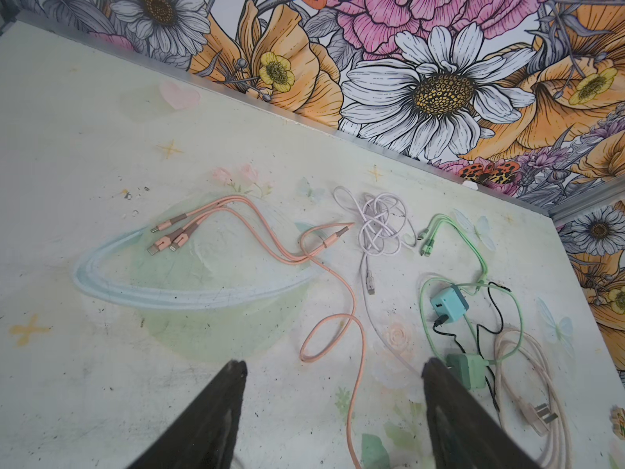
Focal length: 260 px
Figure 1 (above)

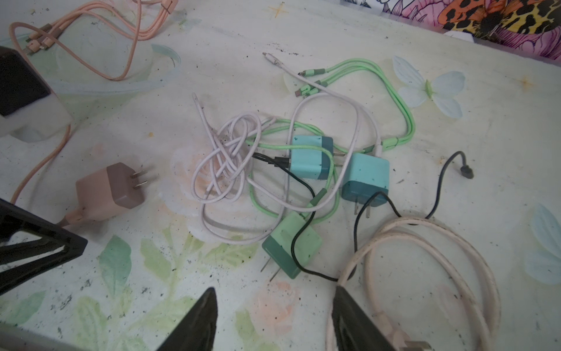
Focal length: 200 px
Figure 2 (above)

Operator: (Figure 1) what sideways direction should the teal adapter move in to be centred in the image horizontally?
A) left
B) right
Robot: A
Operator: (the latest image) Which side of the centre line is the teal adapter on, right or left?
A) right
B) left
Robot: A
